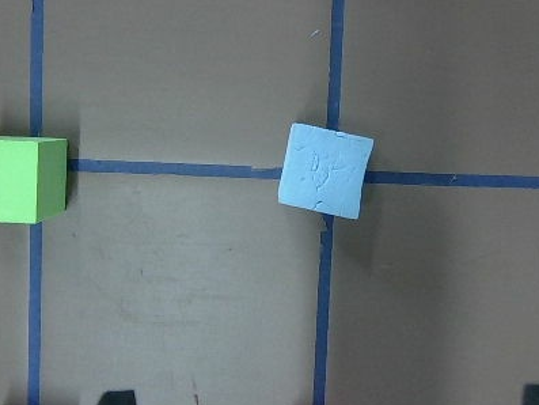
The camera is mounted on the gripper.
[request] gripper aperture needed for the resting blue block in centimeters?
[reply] 6.1
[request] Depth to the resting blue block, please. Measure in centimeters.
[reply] 46.0
